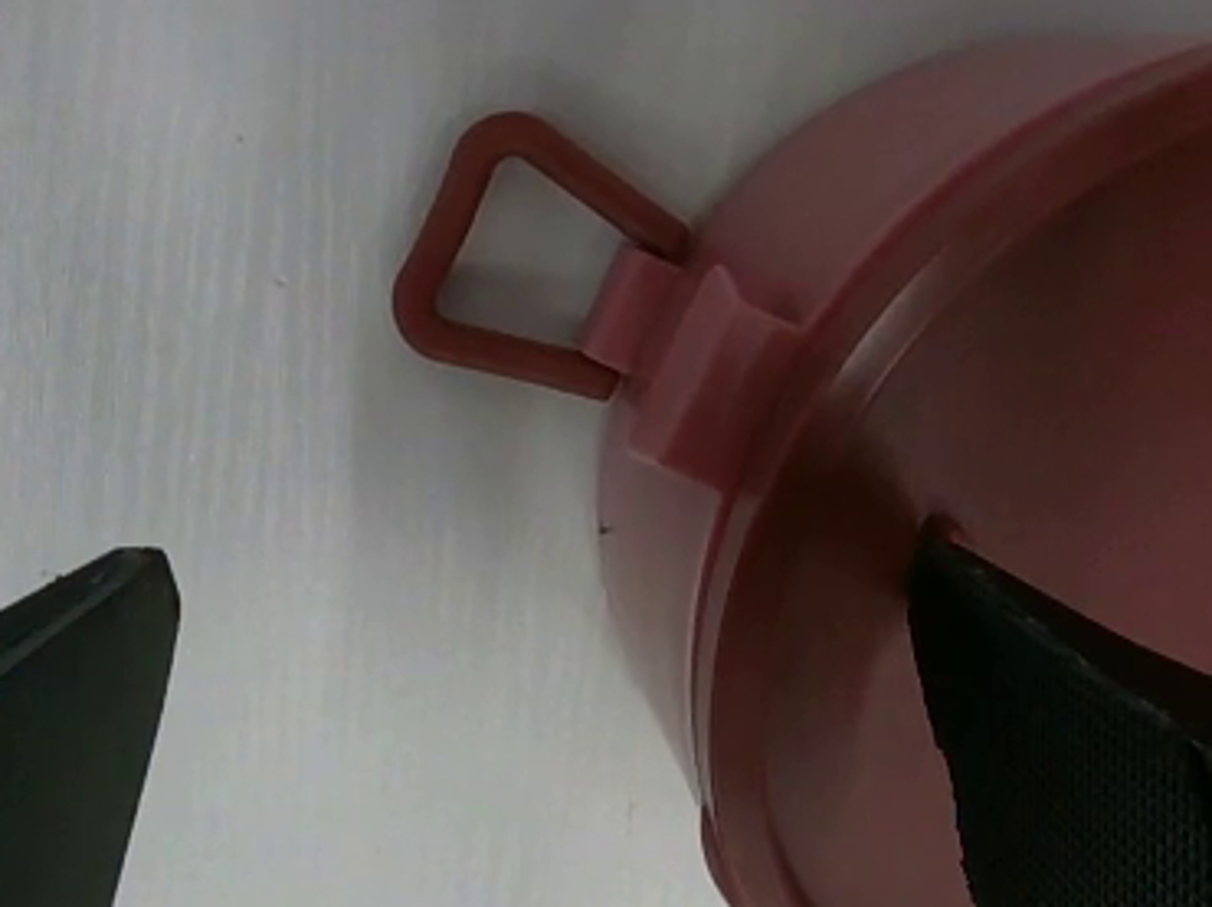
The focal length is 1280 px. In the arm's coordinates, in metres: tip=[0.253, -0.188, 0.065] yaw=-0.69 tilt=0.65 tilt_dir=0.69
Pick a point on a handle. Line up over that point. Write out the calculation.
Handle: at (443, 338)
Spot straight below the gripper: (484, 454)
Gap right in the image ~ -0.006 m
Gap up in the image ~ 0.020 m
Image right, in the arm's axes = (cos(yaw), sin(yaw)) = (cos(-0.69), sin(-0.69)) = (0.771, -0.637)
Image up, in the arm's axes = (-sin(yaw), cos(yaw)) = (0.637, 0.771)
Move = gap right * image right + gap up * image up = -0.006 * (0.771, -0.637) + 0.020 * (0.637, 0.771) = (0.008, 0.019) m
New position = tip + move = (0.253, -0.188) + (0.008, 0.019) = (0.261, -0.169) m
Length of the move = sqrt(0.008**2 + 0.019**2) = 0.021 m
Lined up before moving (within 0.02 m)? 0.021 >= 0.02, so no
